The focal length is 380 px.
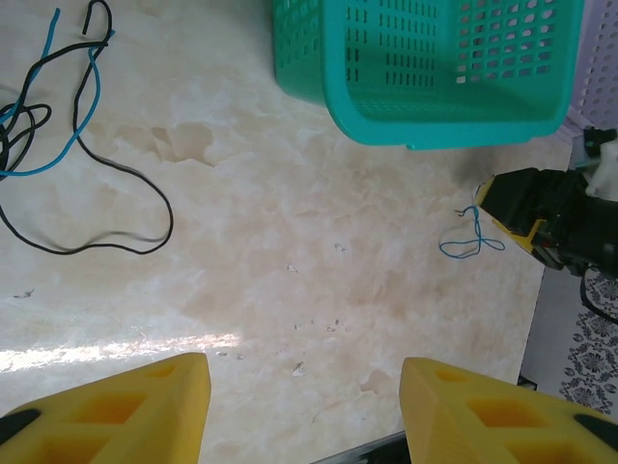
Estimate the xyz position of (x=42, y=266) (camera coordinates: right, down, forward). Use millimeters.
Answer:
(-148, 18, 214)

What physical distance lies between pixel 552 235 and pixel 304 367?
9.52 inches

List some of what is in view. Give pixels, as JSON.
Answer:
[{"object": "teal basket", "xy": [435, 116]}]

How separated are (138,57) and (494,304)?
0.515m

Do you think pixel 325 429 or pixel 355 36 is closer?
pixel 355 36

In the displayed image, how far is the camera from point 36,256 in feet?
0.693

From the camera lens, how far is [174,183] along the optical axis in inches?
9.75

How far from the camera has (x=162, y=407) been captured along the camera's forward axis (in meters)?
0.067

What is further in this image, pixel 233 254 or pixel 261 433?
pixel 261 433

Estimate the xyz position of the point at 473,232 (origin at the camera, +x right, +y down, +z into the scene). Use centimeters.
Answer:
(20.8, -0.3, 46.1)

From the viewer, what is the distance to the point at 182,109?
9.54 inches

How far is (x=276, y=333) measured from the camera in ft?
1.041

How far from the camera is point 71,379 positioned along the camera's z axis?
233mm

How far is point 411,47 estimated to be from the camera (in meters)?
0.341

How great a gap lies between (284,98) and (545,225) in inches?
9.61

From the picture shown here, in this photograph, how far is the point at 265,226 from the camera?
0.960 ft

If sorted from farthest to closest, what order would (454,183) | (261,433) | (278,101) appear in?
(454,183) > (261,433) > (278,101)

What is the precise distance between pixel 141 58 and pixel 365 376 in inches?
13.50
